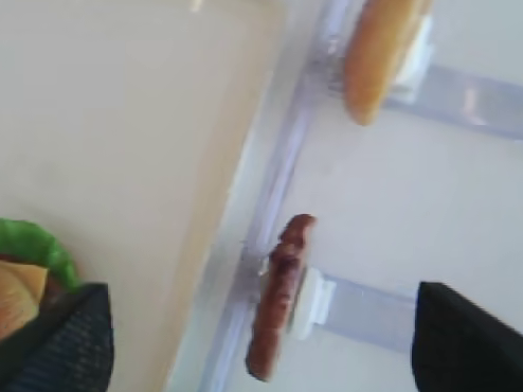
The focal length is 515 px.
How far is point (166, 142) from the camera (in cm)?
35.3
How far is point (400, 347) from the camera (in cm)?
32.6
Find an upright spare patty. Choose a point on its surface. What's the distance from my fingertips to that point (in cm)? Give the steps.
Where the fingertips would meet: at (261, 316), depth ≈ 12.2 cm
Upright spare patty: at (277, 296), depth ≈ 24.3 cm
Ahead = object depth - fingertip depth = 24.3 - 12.2 = 12.1 cm
Right of the fingertips ≈ 0.7 cm
Down from the fingertips ≈ 1.5 cm
Total distance = sqrt(ahead^2 + right^2 + down^2) = sqrt(12.1^2 + 0.7^2 + 1.5^2) = 12.2 cm
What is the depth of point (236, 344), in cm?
33.6
